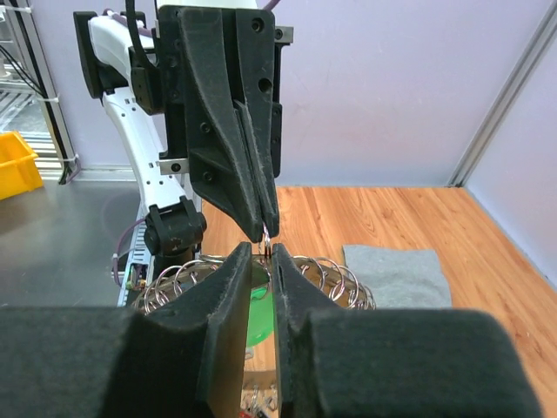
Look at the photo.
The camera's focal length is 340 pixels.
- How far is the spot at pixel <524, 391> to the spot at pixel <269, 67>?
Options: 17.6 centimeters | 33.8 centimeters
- 17.6 centimeters
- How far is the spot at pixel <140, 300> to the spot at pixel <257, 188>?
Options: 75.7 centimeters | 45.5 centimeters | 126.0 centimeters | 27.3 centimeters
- 45.5 centimeters
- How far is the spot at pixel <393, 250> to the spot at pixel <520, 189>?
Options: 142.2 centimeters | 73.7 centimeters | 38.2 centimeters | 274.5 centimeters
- 38.2 centimeters
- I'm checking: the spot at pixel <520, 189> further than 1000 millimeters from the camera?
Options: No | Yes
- No
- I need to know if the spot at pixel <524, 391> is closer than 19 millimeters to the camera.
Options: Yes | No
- No
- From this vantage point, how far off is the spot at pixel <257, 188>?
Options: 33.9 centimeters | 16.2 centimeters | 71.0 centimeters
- 16.2 centimeters
